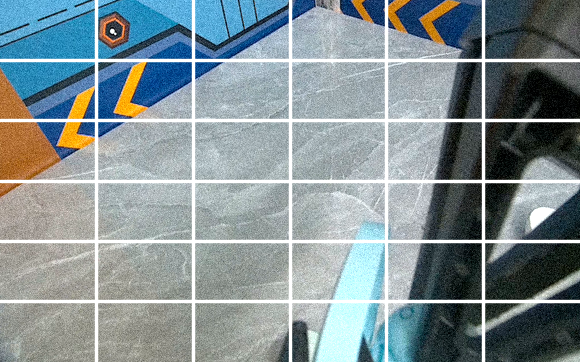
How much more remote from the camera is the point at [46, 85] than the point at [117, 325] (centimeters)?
~13.0 cm.
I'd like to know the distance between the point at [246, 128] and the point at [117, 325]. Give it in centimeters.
~26.3 cm.
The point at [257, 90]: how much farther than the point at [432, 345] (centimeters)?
~48.9 cm.
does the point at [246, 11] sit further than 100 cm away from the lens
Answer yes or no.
No.
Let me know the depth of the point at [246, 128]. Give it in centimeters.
~52.7 cm.
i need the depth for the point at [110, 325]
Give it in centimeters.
~37.0 cm.
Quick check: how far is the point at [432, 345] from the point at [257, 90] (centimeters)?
~52.6 cm.
